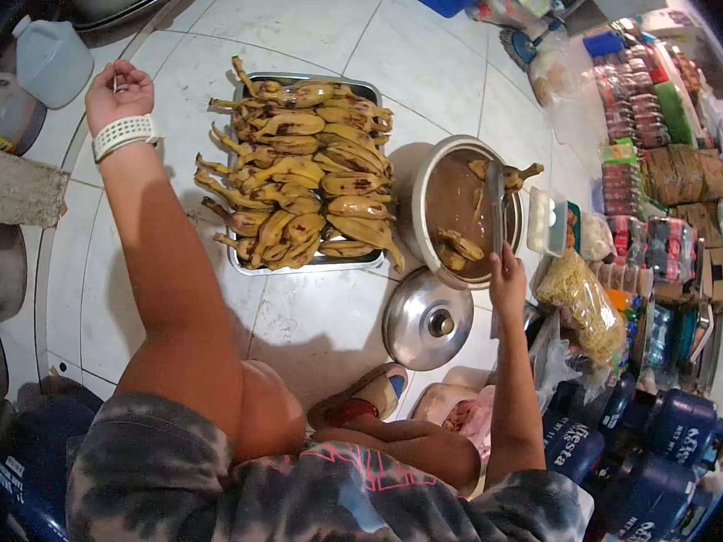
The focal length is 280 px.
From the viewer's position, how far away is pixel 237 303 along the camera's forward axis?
0.484 m

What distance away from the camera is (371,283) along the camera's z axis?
1.913 ft

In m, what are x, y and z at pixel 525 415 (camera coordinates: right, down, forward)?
(0.199, 0.174, 0.260)

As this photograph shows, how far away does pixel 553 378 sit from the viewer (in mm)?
769

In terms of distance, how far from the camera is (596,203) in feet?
3.075

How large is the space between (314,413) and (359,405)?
0.332 ft

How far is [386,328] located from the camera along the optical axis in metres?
0.609

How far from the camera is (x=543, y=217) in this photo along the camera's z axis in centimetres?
71.3

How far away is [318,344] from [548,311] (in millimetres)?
767

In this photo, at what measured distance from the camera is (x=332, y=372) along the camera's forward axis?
0.561 m

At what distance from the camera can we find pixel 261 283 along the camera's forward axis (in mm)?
497

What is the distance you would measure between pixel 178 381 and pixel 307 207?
1.184 feet

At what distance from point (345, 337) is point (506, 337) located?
1.090ft

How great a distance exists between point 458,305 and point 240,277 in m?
0.507

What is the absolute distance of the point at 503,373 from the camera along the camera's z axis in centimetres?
31.6

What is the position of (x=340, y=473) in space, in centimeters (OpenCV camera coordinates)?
(-1.4, 14.4, 16.1)

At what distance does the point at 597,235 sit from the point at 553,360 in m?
0.544

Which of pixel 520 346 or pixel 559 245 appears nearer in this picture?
pixel 520 346

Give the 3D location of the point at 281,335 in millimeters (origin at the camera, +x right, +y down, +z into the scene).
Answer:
(-157, 126, 522)
